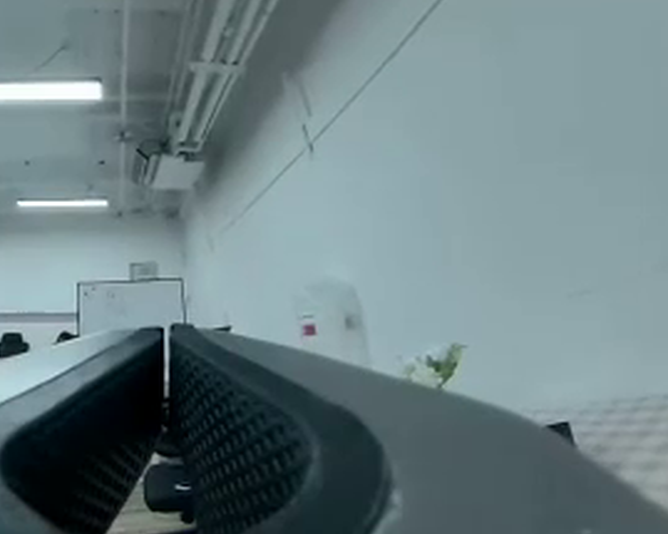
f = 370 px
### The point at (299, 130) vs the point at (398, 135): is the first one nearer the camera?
No.

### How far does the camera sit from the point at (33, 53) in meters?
2.15

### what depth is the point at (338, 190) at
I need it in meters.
2.14

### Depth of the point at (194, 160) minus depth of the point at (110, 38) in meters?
1.30

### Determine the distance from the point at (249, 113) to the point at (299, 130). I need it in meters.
0.92

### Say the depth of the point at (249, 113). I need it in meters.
3.03

